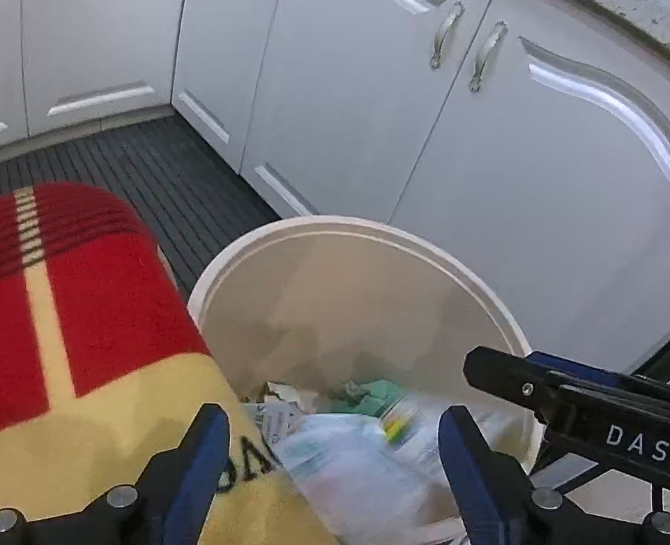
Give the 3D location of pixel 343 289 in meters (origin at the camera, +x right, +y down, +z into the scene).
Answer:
(0.008, 0.016, 0.405)

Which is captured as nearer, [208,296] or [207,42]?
[208,296]

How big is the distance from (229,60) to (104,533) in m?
1.060

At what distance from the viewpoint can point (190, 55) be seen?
3.483 feet

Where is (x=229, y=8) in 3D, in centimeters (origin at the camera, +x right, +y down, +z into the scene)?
(-24.7, -63.5, 86.1)

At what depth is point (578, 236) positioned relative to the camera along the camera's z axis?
47.9cm

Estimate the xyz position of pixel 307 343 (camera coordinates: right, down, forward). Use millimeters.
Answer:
(-30, 75, 452)

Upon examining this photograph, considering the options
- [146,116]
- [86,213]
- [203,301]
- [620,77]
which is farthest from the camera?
[146,116]

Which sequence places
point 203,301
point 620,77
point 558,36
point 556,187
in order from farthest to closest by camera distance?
point 556,187 > point 558,36 > point 620,77 > point 203,301

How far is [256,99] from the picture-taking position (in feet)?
2.954

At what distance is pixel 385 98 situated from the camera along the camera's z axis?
0.643 metres

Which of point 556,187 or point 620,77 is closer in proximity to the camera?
point 620,77

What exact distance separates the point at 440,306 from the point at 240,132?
2.575 feet

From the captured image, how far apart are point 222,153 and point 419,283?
2.744 ft

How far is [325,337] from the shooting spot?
0.448 metres

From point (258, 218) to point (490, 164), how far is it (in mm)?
598

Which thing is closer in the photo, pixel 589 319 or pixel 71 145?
pixel 589 319

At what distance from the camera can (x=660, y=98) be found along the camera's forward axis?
1.125 ft

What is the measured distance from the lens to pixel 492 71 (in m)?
0.493

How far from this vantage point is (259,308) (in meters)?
0.368

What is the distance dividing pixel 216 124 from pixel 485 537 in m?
1.145

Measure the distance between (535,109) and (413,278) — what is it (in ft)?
0.950

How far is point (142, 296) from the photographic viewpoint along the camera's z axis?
0.177 meters
